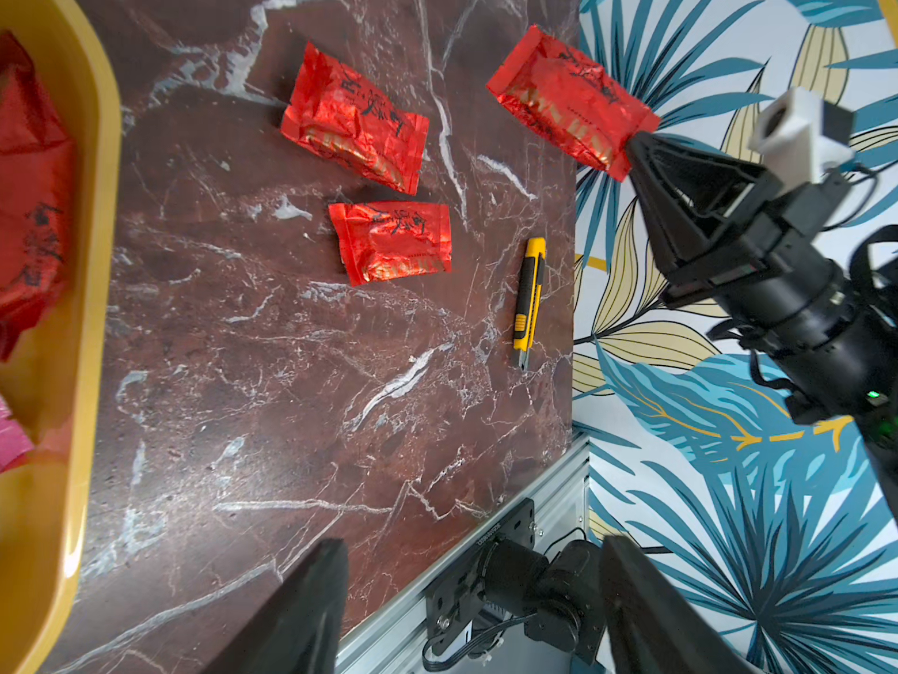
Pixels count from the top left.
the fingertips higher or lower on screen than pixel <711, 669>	higher
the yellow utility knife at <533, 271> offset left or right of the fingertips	7.6 cm to the right
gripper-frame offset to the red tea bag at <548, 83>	4.9 cm to the right, then 10.9 cm up, then 22.1 cm forward
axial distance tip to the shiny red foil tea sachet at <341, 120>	21.6 cm
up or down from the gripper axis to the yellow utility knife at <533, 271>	down
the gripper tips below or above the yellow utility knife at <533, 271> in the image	below
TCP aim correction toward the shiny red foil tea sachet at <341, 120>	8.3 cm to the left, then 9.0 cm up
